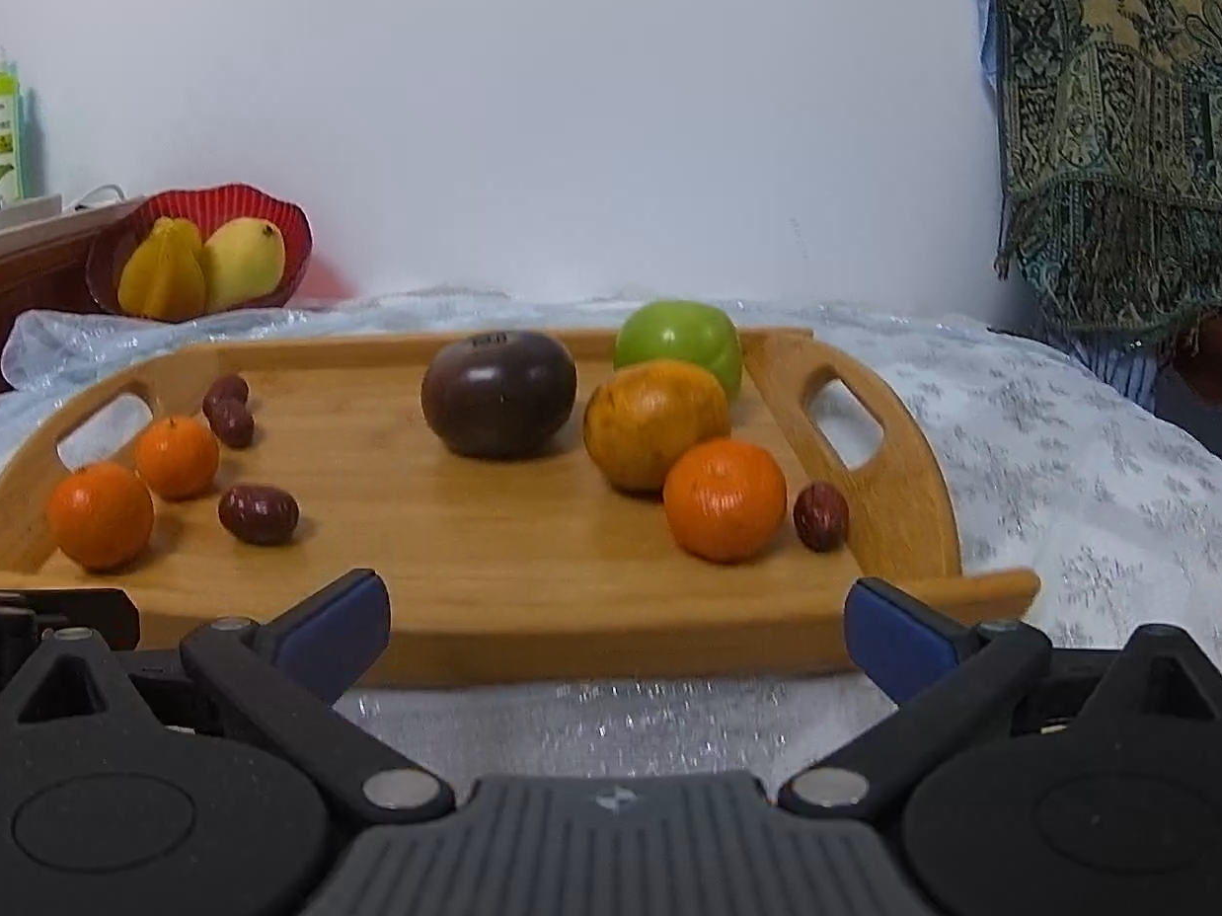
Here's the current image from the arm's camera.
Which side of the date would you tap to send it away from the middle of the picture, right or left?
left
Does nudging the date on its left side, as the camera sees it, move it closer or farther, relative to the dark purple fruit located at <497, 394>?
farther
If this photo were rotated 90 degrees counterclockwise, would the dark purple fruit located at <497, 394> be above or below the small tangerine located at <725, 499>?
below
